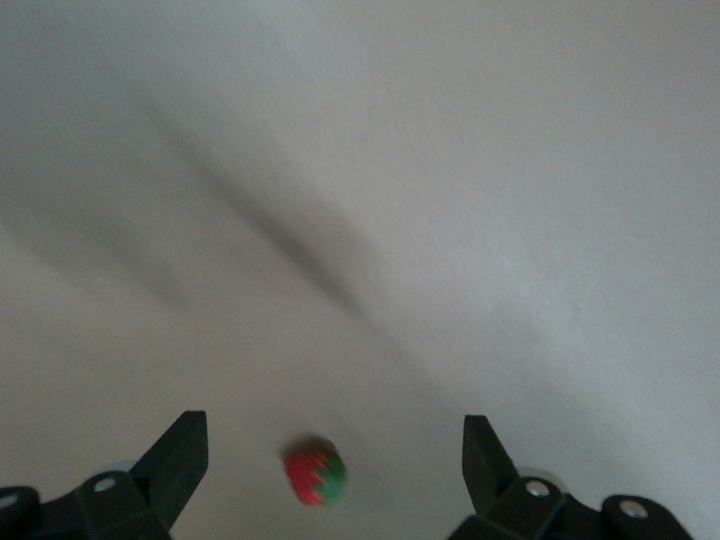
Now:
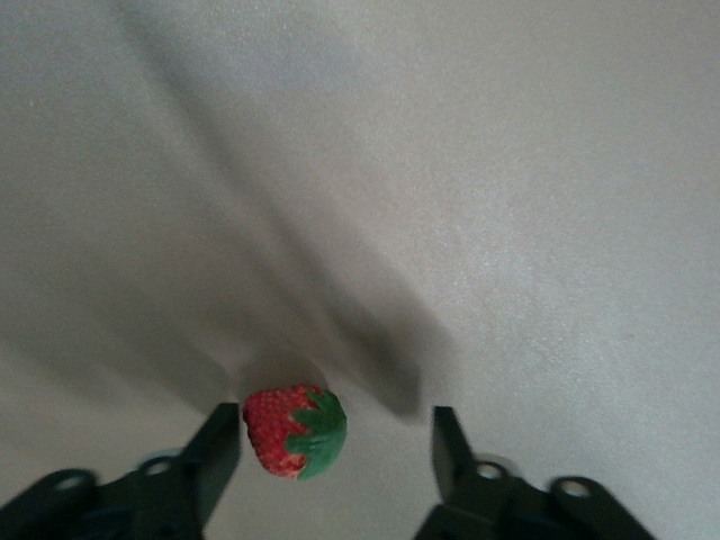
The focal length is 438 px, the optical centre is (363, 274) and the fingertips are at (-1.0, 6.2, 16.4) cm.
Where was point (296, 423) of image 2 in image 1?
[318, 477]
